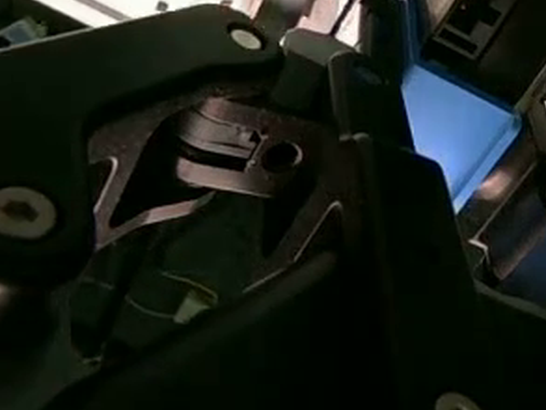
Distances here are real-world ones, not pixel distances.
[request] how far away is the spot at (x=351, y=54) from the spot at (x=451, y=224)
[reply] The segment joining the spot at (x=451, y=224) and the spot at (x=351, y=54) has a length of 1.6 in.
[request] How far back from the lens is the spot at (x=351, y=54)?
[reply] The camera is separated from the spot at (x=351, y=54) by 4.6 in.
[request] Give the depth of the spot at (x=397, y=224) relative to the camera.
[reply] From where the picture was taken, the spot at (x=397, y=224) is about 3.3 in away.
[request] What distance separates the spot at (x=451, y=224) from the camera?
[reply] The spot at (x=451, y=224) appears at a camera distance of 3.5 in.
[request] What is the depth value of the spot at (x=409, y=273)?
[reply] The distance between the lens and the spot at (x=409, y=273) is 3.1 in.
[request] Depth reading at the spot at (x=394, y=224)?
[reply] The spot at (x=394, y=224) has a depth from the camera of 3.3 in.
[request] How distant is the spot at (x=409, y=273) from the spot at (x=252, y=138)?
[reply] As the crow flies, the spot at (x=252, y=138) to the spot at (x=409, y=273) is 1.5 in.
